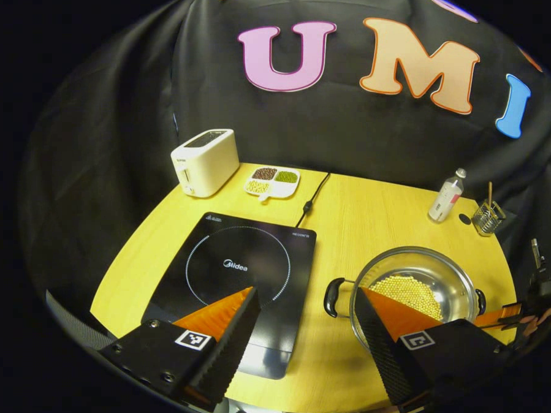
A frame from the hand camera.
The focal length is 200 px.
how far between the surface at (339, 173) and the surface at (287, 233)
35.3 cm.
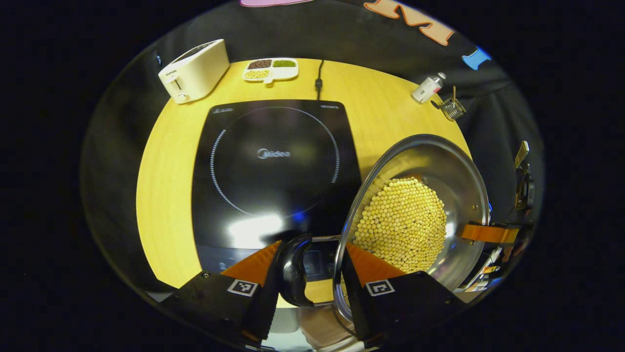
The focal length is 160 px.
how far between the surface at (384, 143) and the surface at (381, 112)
11.6 cm.
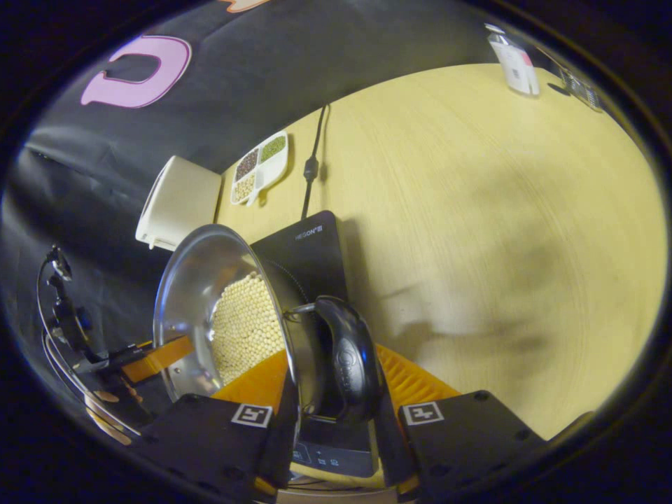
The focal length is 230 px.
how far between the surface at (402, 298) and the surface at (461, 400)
15.5 cm.
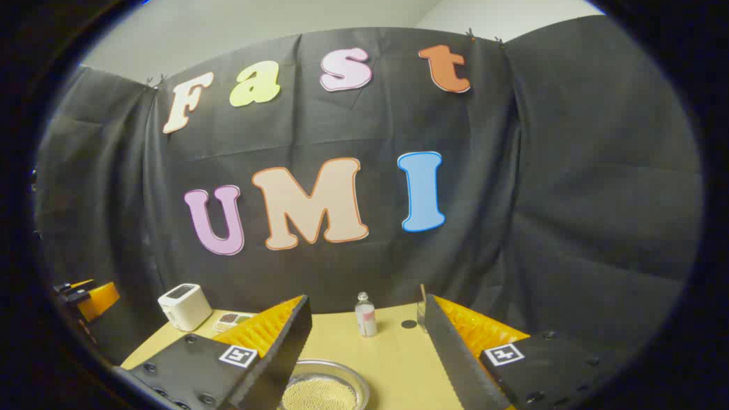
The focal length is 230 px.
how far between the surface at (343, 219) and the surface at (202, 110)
83.2 cm.
